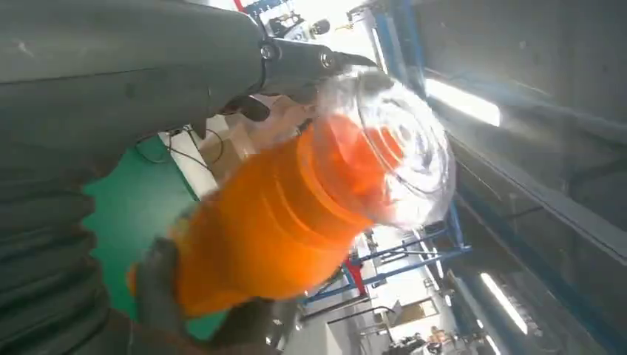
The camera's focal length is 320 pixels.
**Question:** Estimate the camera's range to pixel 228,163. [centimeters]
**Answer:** I'd estimate 99.8 centimeters.

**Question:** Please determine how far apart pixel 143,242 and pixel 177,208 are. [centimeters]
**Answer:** 17.6 centimeters

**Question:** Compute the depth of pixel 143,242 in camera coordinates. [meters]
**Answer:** About 0.615 meters.

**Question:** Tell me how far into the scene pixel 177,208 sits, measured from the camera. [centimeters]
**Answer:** Looks like 78.3 centimeters.

